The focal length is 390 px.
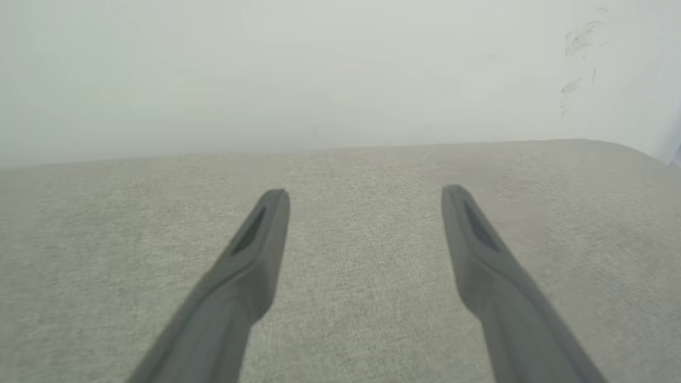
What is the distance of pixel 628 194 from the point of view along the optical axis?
378 millimetres

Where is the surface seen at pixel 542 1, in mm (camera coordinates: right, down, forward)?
(326, -308, 573)

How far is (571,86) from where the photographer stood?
2.255ft

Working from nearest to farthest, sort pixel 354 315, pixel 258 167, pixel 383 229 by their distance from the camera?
pixel 354 315 → pixel 383 229 → pixel 258 167

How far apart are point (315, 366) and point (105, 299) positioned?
119mm

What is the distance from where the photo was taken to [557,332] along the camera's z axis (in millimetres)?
61

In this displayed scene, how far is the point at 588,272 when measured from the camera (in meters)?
0.266

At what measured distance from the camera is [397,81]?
0.578 m

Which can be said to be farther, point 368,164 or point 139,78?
point 139,78

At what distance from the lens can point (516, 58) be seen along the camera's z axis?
24.33 inches

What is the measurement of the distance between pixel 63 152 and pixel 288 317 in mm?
437

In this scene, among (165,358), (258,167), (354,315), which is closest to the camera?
(165,358)

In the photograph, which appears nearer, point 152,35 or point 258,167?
point 258,167

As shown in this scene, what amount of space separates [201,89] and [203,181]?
0.224 meters

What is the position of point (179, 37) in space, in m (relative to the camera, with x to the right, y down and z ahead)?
(-0.189, -0.183, 0.465)

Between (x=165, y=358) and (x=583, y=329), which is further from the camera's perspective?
(x=583, y=329)

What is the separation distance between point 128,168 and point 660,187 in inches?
21.84

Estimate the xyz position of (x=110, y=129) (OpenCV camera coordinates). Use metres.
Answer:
(-0.283, -0.078, 0.502)

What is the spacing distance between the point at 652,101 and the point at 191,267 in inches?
38.65

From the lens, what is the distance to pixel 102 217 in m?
0.280

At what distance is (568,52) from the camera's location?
25.26 inches

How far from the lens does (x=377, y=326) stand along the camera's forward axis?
0.710ft

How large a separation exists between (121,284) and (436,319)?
178 millimetres
